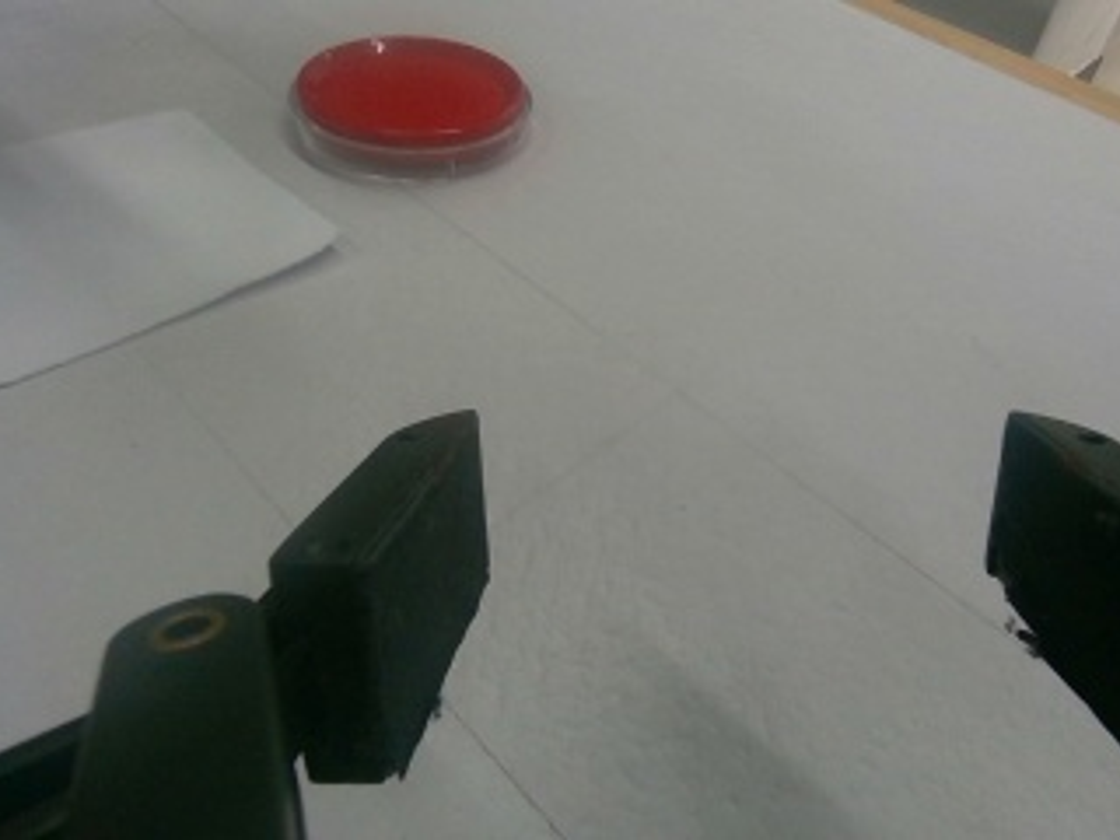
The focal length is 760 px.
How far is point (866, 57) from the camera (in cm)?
36.8
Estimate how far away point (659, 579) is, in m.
0.16
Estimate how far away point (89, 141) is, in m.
0.24
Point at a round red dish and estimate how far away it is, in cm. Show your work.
Location: (411, 99)
Endpoints: (295, 101), (530, 101)
Span in pixels = 530 - 295 = 235 px
Actual span ≈ 7.5 cm
Distance = focal length · actual span / span in pixels = 760 · 7.5 / 235 = 24.3 cm
